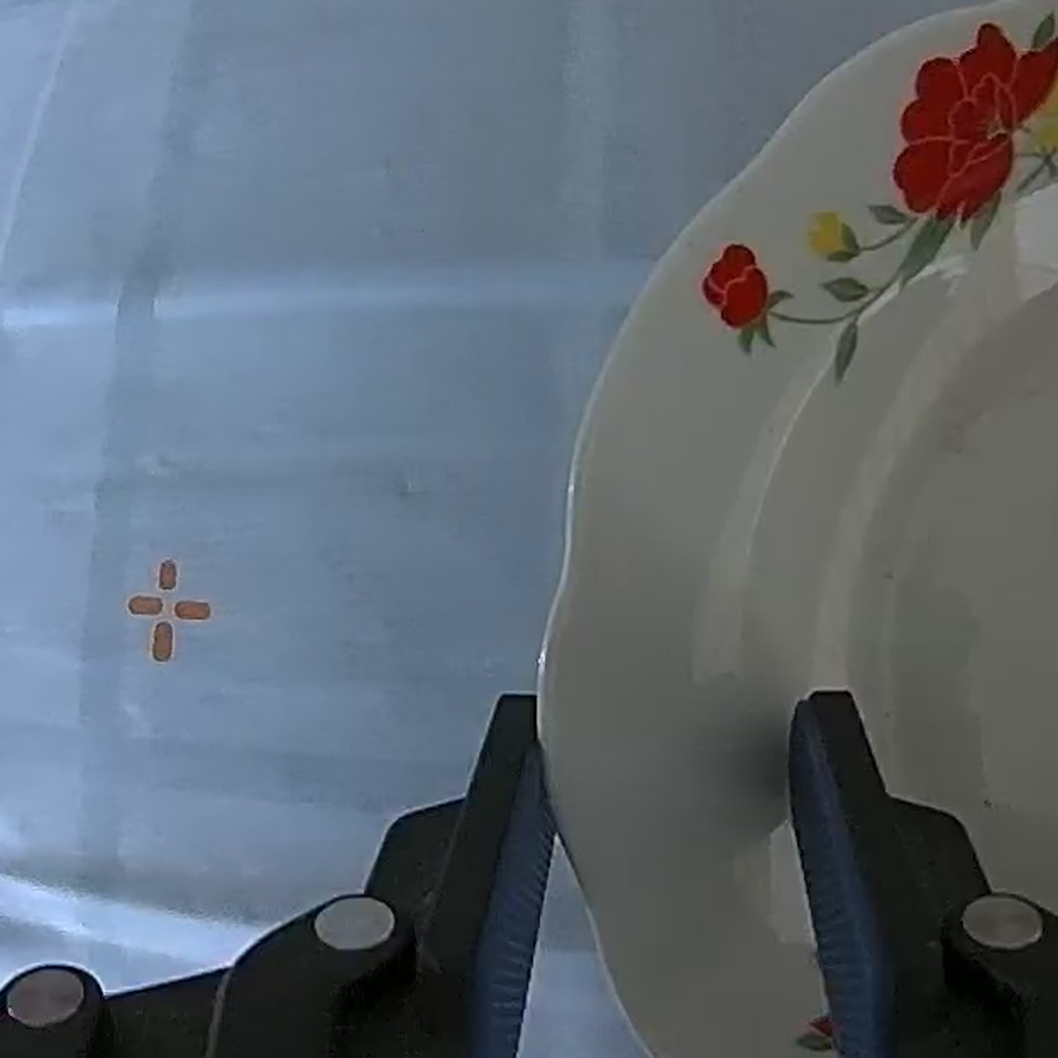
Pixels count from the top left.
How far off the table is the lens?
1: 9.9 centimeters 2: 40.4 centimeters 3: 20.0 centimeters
3
